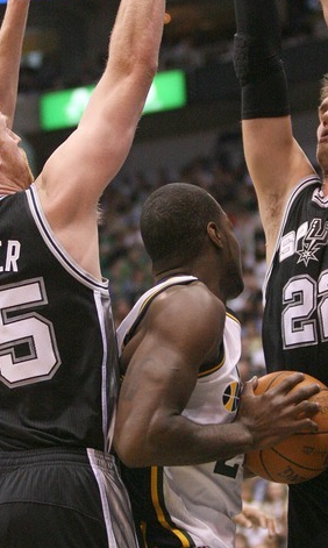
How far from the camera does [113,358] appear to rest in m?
3.79

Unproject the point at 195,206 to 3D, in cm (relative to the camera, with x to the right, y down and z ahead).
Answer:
(11, -23, 399)

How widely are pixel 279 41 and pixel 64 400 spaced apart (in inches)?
78.9

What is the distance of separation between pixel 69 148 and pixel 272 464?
4.20ft

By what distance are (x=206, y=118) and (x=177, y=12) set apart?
2.73 meters

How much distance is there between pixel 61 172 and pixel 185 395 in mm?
813

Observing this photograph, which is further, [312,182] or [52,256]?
[312,182]

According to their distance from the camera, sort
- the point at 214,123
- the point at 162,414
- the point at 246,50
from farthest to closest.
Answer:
the point at 214,123, the point at 246,50, the point at 162,414

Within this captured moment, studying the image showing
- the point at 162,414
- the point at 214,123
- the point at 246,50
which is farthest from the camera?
the point at 214,123

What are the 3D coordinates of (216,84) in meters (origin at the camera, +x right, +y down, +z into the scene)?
(0.98, -3.50, 21.64)

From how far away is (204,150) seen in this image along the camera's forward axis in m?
24.0

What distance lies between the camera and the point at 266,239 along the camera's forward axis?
4.91 meters

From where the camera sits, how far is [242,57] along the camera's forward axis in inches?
186

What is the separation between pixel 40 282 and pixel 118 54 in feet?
2.85

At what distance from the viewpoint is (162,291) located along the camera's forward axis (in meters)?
3.77

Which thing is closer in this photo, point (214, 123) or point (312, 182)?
point (312, 182)

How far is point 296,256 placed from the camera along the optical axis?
447 cm

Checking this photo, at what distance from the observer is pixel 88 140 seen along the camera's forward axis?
3797mm

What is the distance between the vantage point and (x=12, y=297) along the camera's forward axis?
370 centimetres

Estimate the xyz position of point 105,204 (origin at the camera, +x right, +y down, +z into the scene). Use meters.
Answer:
(-1.18, -1.40, 23.52)

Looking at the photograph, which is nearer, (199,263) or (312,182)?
(199,263)

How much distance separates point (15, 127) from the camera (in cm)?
2346

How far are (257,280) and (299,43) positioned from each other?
19.2 ft
